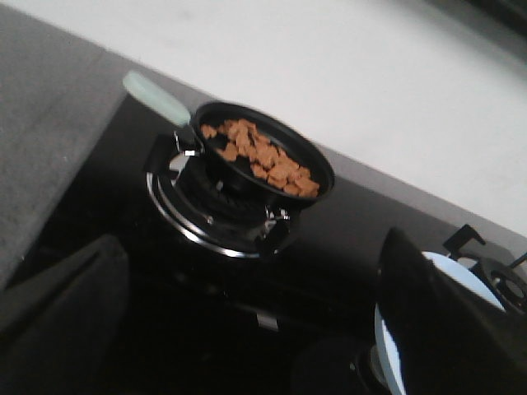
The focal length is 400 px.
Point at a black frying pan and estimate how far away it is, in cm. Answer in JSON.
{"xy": [236, 176], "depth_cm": 35.2}
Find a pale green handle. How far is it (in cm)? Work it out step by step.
Location: (140, 86)
Endpoints: (124, 77), (189, 120)
Apparent span = √((189 − 124)² + (120 − 77)²) = 78 px
True span ≈ 6.2 cm
Depth = focal length × true span ÷ apparent span = 400 × 6.2 ÷ 78 = 31.8 cm
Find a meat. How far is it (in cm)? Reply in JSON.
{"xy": [273, 166], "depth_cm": 41.9}
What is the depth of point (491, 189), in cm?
80.8
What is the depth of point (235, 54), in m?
0.634
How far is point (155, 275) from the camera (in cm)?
33.3
